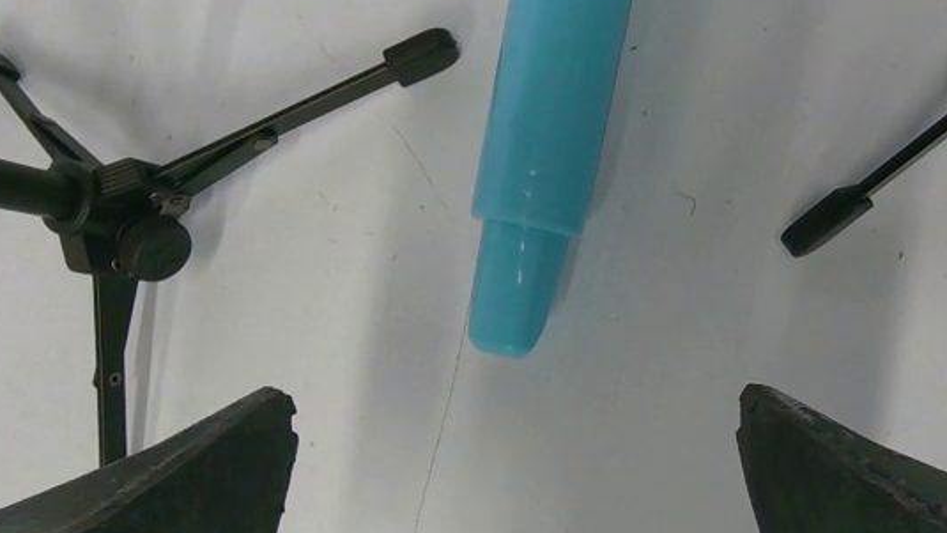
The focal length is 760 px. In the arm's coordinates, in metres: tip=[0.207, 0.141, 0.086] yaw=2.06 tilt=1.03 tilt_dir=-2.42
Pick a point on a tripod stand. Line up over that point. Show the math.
Tripod stand: at (112, 206)
Going straight down, the gripper lands at: (612, 399)
Gap right in the image ≈ -0.147 m
Gap up in the image ≈ 0.060 m
Image right, in the arm's axes = (cos(yaw), sin(yaw)) = (cos(2.06), sin(2.06)) = (-0.470, 0.883)
Image up, in the arm's axes = (-sin(yaw), cos(yaw)) = (-0.883, -0.470)
Move = gap right × image right + gap up × image up = -0.147 × (-0.470, 0.883) + 0.060 × (-0.883, -0.470) = (0.016, -0.158) m
Target = tip + move = (0.207, 0.141) + (0.016, -0.158) = (0.223, -0.017) m
Distance to move = √(0.016² + (-0.158)²) = 0.159 m
Already lined up (within 0.02 m)? 0.159 ≥ 0.02, so no
